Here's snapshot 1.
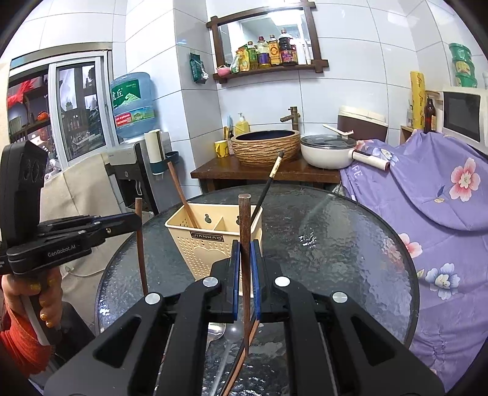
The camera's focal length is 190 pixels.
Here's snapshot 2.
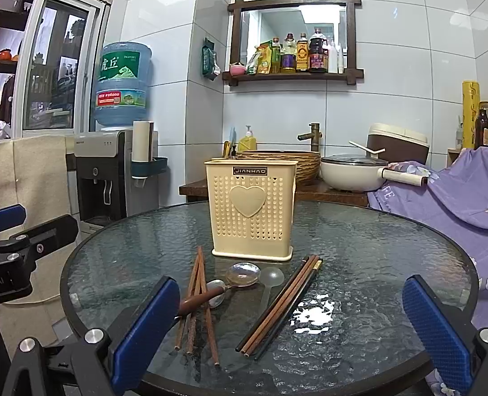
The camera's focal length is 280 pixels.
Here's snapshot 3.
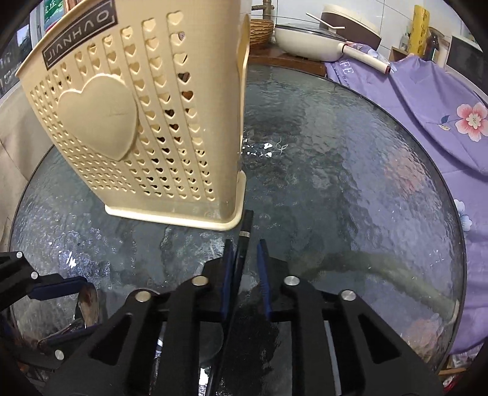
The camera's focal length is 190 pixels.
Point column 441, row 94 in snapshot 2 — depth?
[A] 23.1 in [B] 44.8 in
B
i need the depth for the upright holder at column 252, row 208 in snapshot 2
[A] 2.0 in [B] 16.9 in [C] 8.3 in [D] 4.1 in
B
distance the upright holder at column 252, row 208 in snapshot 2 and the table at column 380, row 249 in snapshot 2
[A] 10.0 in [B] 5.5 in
A
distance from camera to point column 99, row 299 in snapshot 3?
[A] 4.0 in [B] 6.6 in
A
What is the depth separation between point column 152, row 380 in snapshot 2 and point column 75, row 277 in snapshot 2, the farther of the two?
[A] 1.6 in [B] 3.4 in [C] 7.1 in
C
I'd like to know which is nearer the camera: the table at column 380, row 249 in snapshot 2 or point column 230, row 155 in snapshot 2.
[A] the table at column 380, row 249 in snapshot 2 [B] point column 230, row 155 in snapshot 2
A
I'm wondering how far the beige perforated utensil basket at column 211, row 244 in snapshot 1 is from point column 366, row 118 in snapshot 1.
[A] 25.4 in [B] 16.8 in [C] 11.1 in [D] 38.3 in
D
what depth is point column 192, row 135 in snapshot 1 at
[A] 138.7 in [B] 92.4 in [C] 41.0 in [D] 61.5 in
C
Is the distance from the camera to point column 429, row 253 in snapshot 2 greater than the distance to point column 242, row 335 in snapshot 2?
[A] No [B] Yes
B
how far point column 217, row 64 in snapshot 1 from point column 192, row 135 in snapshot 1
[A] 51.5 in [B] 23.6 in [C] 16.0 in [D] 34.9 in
B
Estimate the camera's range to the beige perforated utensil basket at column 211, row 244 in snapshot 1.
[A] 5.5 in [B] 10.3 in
B
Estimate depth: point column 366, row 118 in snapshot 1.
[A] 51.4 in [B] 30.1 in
B
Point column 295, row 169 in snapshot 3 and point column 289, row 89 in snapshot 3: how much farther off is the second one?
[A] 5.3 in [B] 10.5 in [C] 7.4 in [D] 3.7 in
A
